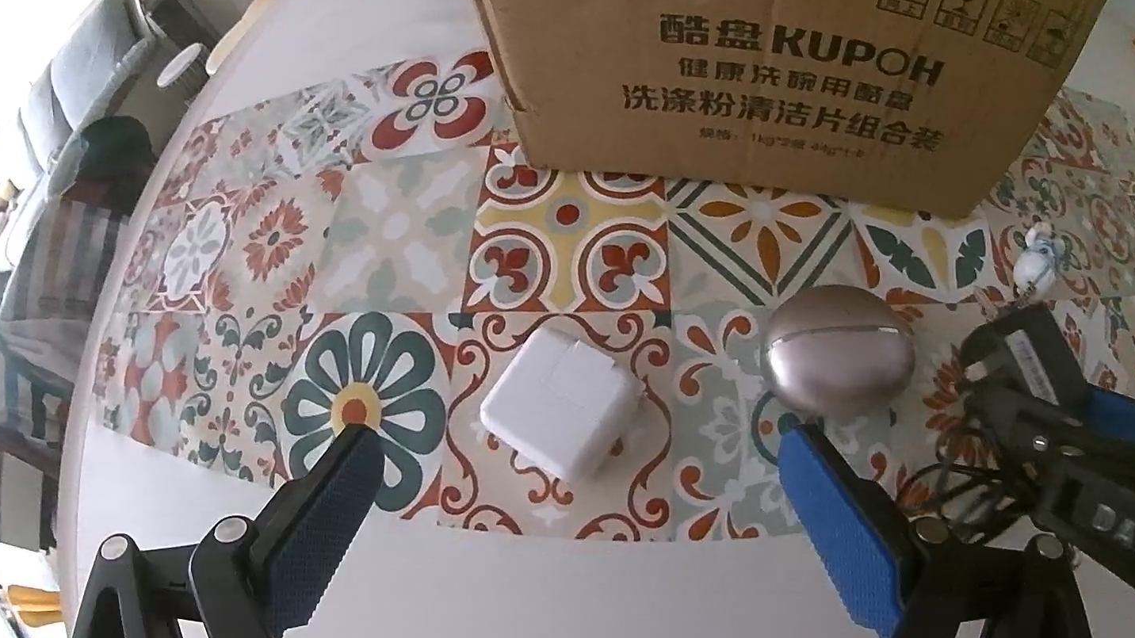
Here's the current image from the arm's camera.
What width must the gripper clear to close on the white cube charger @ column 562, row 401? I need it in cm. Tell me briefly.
The real width of the white cube charger @ column 562, row 401 is roughly 4 cm.
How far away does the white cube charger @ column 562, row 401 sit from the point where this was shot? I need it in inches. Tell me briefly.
The white cube charger @ column 562, row 401 appears at a camera distance of 6 in.
